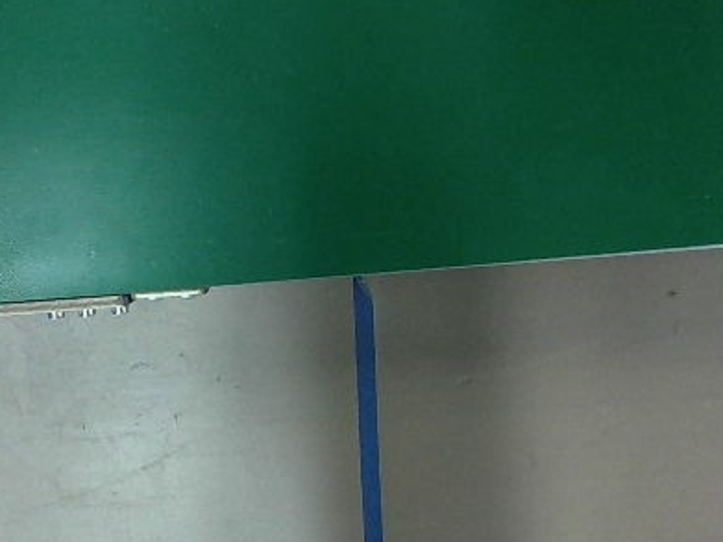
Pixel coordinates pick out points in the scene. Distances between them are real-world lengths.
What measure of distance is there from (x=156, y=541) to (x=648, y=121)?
0.320m

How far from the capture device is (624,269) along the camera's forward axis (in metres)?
0.459

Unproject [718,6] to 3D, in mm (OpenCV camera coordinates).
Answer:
(151, -113, 382)

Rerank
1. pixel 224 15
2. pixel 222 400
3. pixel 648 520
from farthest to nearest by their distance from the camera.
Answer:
1. pixel 648 520
2. pixel 222 400
3. pixel 224 15

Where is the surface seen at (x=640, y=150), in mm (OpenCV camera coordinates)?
(120, -52, 384)

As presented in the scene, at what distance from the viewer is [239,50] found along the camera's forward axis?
14.29 inches

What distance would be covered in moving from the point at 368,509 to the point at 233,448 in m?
0.079

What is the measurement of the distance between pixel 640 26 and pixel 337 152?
14.0 cm

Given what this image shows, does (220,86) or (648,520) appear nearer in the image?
(220,86)

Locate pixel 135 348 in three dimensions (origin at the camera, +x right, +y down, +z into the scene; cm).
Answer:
(-11.8, 4.1, 43.7)

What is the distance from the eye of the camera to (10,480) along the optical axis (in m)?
0.438

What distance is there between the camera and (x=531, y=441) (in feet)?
1.520

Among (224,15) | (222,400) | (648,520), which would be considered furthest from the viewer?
(648,520)

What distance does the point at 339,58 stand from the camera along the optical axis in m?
0.368

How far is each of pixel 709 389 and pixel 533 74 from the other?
0.206 meters

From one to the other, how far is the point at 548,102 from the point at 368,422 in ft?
0.611

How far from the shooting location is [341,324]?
44.7cm

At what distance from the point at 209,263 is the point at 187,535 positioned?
6.63 inches

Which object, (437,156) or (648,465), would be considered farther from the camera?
(648,465)

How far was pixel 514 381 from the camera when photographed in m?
0.459

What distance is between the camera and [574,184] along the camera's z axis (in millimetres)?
382

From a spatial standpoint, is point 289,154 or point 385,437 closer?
point 289,154

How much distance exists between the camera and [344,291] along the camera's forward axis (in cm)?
44.5
